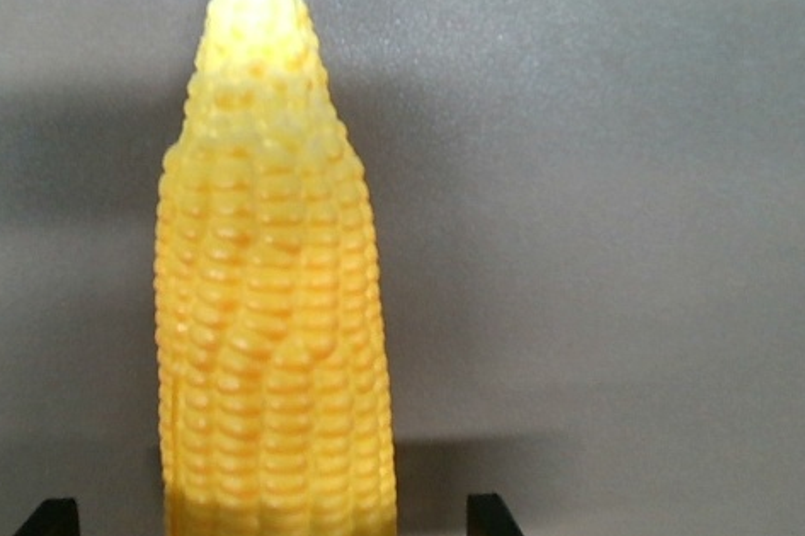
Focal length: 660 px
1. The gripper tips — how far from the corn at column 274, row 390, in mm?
That's about 62 mm.
